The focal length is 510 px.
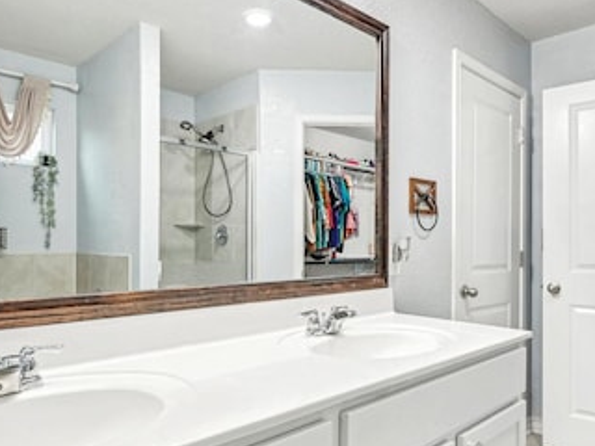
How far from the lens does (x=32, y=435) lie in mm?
930

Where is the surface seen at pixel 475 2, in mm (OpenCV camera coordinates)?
(897, -1108, 2624)

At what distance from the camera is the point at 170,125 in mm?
1407

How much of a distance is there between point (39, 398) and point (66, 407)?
0.18ft

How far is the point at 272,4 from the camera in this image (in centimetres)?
163

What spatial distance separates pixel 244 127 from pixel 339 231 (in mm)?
513

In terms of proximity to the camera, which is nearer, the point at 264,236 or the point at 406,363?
the point at 406,363

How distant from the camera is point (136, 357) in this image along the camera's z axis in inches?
47.8

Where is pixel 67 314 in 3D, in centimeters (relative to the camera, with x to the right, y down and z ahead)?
(-51, 20, 113)

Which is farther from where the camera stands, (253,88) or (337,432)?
(253,88)

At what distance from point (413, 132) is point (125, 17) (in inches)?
49.0

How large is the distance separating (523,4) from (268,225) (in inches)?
78.7

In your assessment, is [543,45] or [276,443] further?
[543,45]

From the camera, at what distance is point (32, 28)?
1147mm

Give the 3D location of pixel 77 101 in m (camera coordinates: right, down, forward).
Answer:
(-0.52, -0.28, 1.22)

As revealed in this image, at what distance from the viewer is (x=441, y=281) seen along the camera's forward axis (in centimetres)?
229

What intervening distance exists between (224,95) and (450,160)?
4.17 ft

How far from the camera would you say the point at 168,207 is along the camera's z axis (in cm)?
139

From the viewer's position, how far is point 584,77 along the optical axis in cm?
295

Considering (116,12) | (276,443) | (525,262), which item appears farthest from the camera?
(525,262)

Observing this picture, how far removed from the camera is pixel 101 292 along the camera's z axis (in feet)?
3.95

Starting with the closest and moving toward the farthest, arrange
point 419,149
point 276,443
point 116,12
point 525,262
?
point 276,443
point 116,12
point 419,149
point 525,262

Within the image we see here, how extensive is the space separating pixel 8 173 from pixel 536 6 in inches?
105
